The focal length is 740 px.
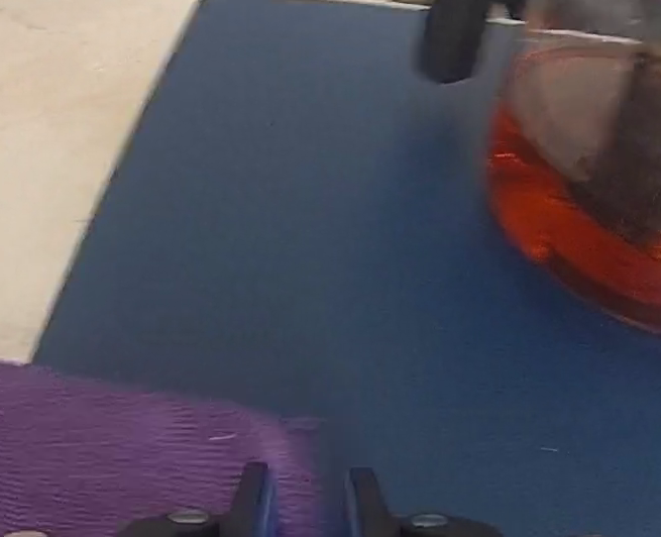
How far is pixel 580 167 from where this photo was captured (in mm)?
248

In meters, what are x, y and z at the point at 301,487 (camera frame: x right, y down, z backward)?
(-0.008, 0.064, -0.214)

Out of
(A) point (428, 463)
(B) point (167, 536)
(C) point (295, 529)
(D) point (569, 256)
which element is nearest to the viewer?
(B) point (167, 536)

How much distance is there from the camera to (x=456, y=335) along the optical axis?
0.272 metres

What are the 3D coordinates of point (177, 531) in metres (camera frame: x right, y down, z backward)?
(-0.020, 0.034, -0.092)

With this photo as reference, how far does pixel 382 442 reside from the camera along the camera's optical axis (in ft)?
0.765

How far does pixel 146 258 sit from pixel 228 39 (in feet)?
0.733

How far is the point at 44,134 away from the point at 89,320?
0.149m

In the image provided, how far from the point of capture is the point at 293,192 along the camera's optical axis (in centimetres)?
33.4

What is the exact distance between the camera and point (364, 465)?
226 mm

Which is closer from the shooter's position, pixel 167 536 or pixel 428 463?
pixel 167 536

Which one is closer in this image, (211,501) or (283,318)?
(211,501)

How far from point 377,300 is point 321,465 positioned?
0.079m

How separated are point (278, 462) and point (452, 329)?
0.089m

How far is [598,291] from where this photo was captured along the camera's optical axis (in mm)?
267

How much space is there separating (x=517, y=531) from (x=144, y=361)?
0.443ft

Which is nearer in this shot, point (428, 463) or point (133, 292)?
point (428, 463)

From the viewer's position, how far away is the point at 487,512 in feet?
0.705

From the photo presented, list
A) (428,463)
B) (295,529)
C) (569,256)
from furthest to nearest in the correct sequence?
(569,256)
(428,463)
(295,529)

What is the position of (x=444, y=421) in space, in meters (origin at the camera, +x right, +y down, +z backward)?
(0.038, 0.050, -0.242)

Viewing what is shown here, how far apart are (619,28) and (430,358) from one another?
130 millimetres

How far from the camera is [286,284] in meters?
0.288

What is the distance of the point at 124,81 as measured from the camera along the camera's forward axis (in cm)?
41.5
